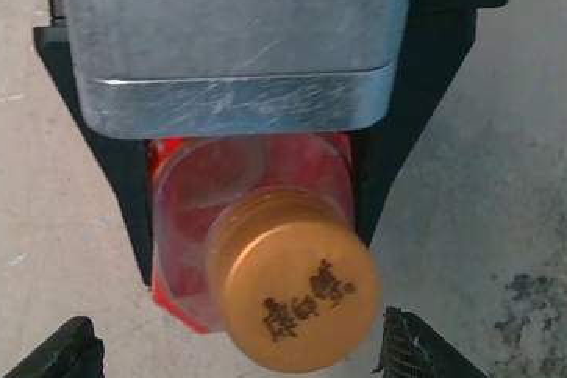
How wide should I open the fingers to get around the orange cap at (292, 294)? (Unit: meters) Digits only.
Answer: 0.028
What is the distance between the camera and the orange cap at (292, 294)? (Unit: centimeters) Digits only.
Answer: 10.6
